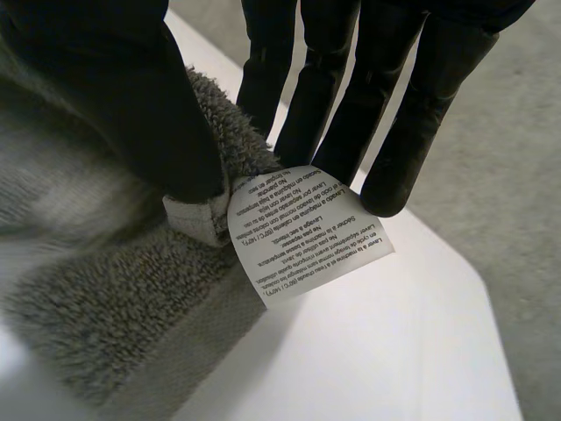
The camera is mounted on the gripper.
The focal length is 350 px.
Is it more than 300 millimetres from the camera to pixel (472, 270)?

yes

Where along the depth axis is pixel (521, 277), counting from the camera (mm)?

560 millimetres

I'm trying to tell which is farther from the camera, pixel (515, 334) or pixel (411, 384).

pixel (515, 334)

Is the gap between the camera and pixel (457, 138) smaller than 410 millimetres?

no

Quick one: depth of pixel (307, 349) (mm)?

219 millimetres

